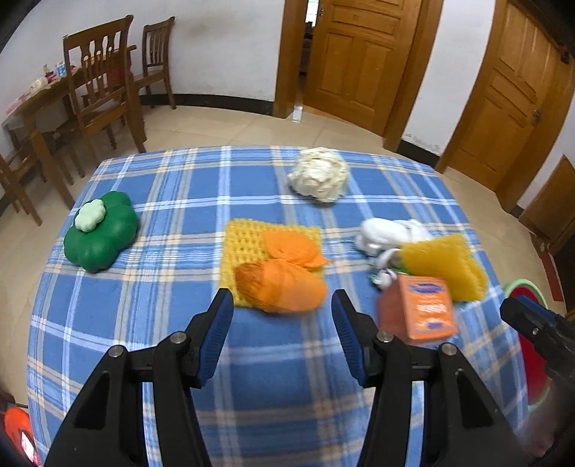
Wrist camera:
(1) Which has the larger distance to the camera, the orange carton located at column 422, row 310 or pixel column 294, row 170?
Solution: pixel column 294, row 170
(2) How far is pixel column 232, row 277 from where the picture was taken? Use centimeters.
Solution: about 16.3cm
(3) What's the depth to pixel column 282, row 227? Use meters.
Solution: about 0.196m
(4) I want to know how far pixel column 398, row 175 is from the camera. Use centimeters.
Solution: about 29.8cm
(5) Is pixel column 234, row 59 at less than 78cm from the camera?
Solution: no
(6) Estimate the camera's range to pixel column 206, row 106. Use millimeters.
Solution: about 1676mm
